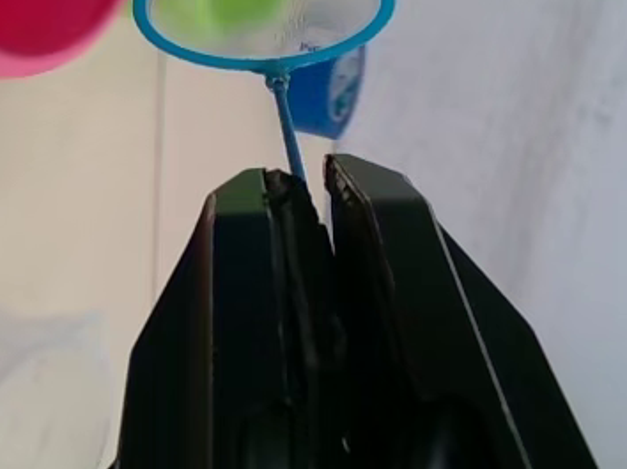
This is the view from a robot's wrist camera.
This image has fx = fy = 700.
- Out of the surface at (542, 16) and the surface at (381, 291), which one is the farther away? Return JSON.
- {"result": "surface at (542, 16)"}
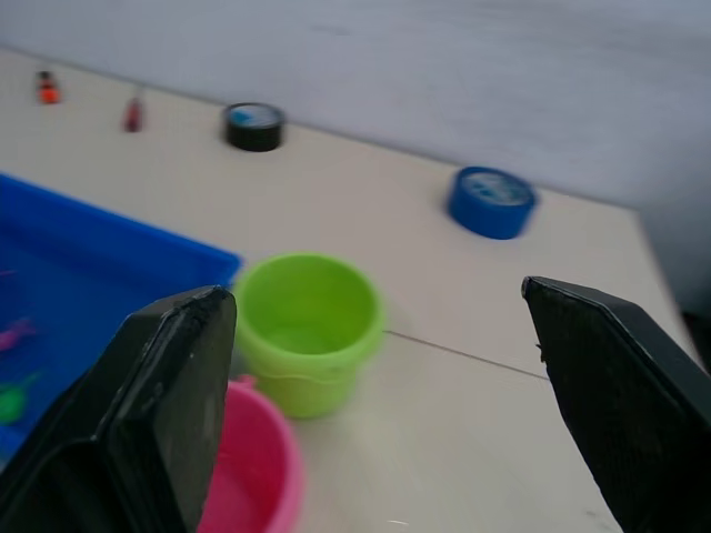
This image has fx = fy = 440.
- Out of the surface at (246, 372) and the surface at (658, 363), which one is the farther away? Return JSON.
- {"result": "surface at (246, 372)"}
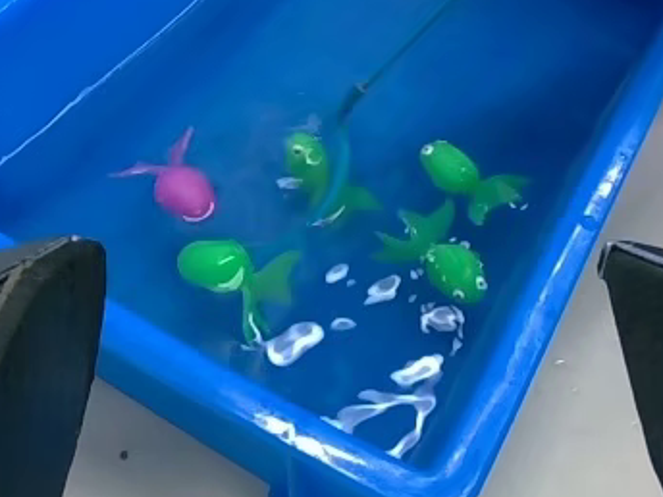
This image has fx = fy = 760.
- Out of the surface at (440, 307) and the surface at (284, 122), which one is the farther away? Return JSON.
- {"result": "surface at (284, 122)"}
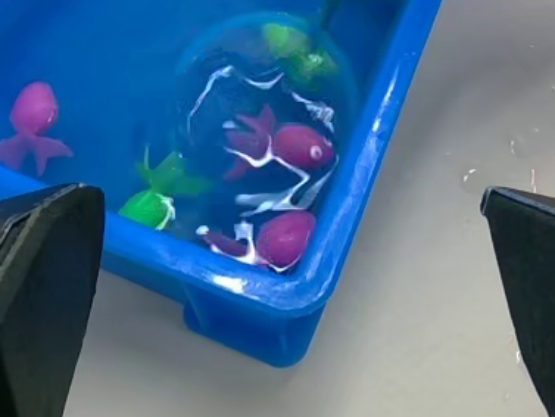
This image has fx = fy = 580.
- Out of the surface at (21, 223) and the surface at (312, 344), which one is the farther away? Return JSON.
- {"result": "surface at (312, 344)"}
